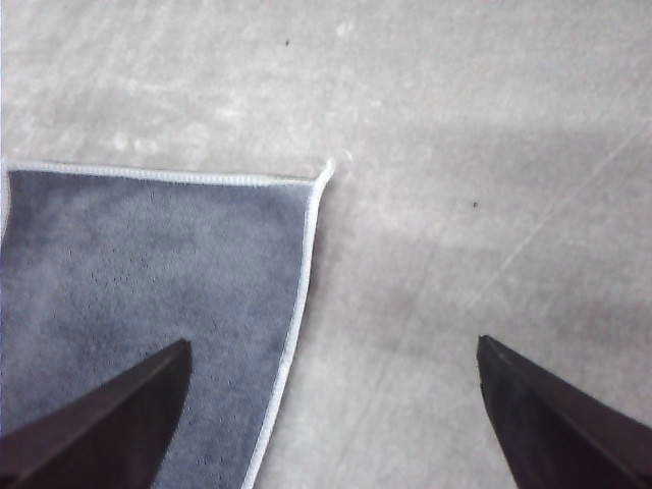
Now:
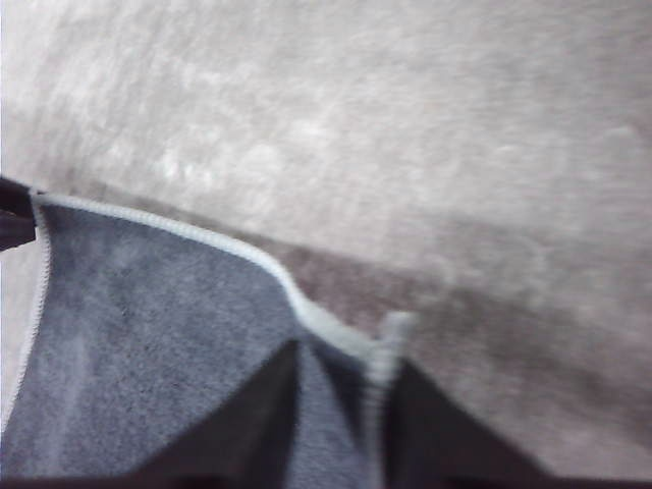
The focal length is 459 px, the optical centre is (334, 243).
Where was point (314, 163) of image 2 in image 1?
[231, 129]
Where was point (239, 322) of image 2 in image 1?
[189, 218]
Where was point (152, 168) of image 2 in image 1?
[104, 145]
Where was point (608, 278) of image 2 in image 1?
[374, 158]
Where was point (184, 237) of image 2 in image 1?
[139, 179]
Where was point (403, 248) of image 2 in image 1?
[287, 162]
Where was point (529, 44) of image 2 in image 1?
[338, 70]
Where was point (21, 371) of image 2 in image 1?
out of view
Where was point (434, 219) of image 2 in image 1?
[301, 147]
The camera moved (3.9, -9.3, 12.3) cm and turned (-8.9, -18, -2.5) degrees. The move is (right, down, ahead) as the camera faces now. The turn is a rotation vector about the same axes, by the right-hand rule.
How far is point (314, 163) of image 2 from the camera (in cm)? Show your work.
Same point in image 1: (231, 129)
Lens distortion: small
Without the rotation = (231, 129) rotated by (8.9, 18, 2.5) degrees = (383, 51)
Disparity in y = 51 - 163 = -112 px
Pixels from centre = 51 - 243 = -192 px
Depth = (focal length * move down - pixels from centre * move ahead) / disparity = (459 * (-9.3) - (-192) * 12.3) / (-112) = (-4268.7 - (-2361.6)) / (-112) = -1907.1 / (-112) = 17.0 cm
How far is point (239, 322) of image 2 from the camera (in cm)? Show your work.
Same point in image 1: (189, 218)
Lens distortion: small
Without the rotation = (189, 218) rotated by (8.9, 18, 2.5) degrees = (339, 145)
Disparity in y = 145 - 322 = -177 px
Pixels from centre = 145 - 243 = -98 px
Depth = (focal length * move down - pixels from centre * move ahead) / disparity = (459 * (-9.3) - (-98) * 12.3) / (-177) = (-4268.7 - (-1205.4)) / (-177) = -3063.3 / (-177) = 17.3 cm
